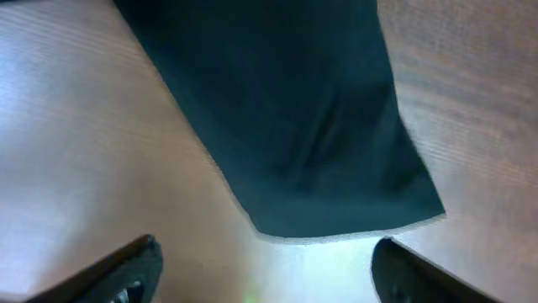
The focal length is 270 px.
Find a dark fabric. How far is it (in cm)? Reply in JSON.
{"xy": [273, 66], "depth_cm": 14.0}
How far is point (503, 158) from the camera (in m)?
0.174
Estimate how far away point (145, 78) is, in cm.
14.6
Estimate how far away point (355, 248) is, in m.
0.222
